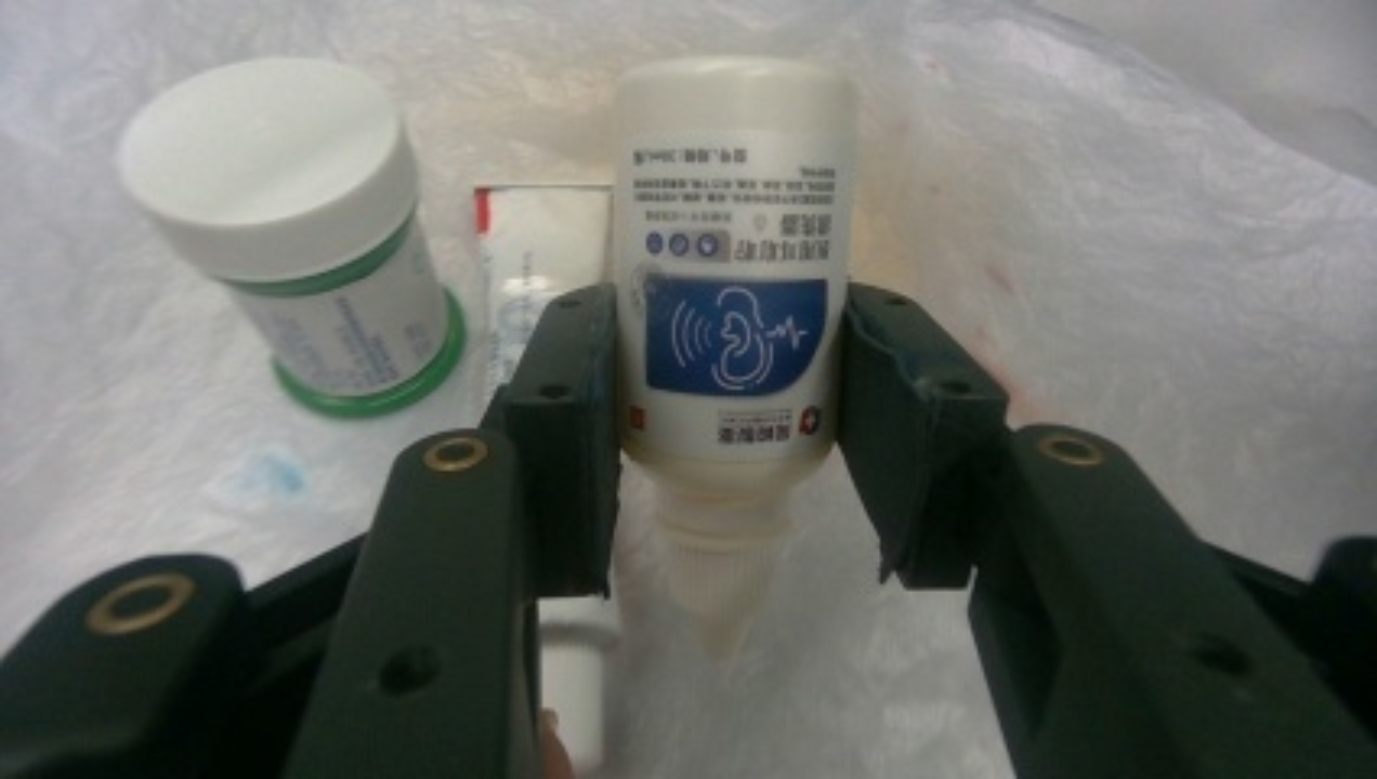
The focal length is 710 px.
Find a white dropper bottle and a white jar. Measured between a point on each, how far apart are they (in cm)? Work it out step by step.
White dropper bottle: pixel (732, 121), depth: about 8.3 cm
White jar: pixel (271, 176), depth: about 10.4 cm
Gap in the image plane: about 6.7 cm
Depth gap = 10.4 - 8.3 = 2.1 cm
Total distance = sqrt(gap in the image plane^2 + depth gap^2) = sqrt(6.7^2 + 2.1^2) = 7.0 cm
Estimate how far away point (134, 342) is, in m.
0.14
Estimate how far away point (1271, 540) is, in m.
0.14
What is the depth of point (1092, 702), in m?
0.06
